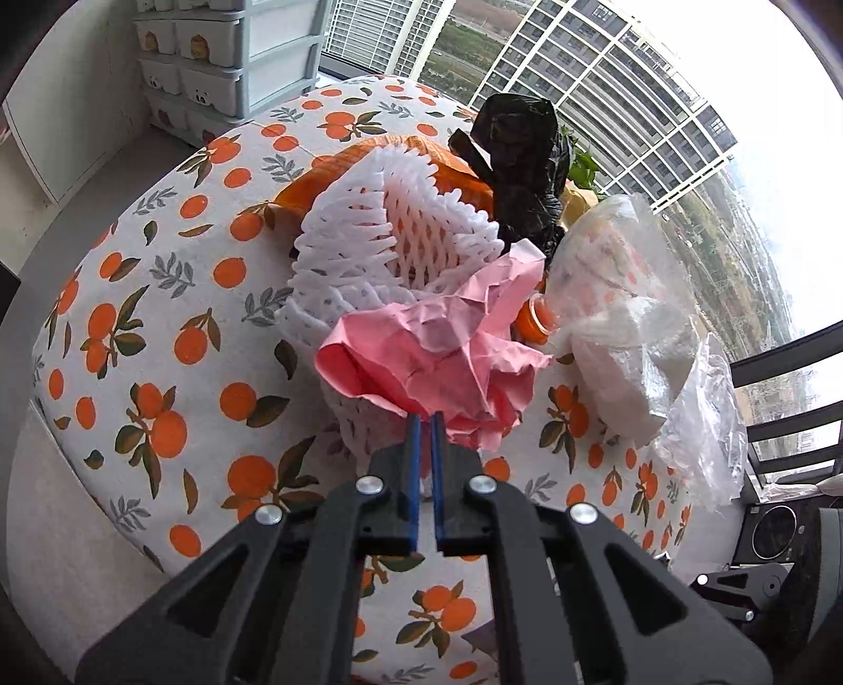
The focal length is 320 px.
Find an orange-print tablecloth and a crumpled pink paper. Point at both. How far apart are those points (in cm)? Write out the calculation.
Orange-print tablecloth: at (174, 295), depth ~ 14.9 cm
Crumpled pink paper: at (443, 348), depth ~ 12.2 cm
Gap across the image ~ 15.8 cm
Depth gap = 14.9 - 12.2 = 2.7 cm
Straight-line distance = sqrt(gap across the image**2 + depth gap**2) = sqrt(15.8**2 + 2.7**2) = 16.0 cm
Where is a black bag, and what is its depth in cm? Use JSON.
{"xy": [522, 153], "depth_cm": 15.3}
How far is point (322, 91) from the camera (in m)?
0.240
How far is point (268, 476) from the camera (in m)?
0.147
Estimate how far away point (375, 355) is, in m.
0.117
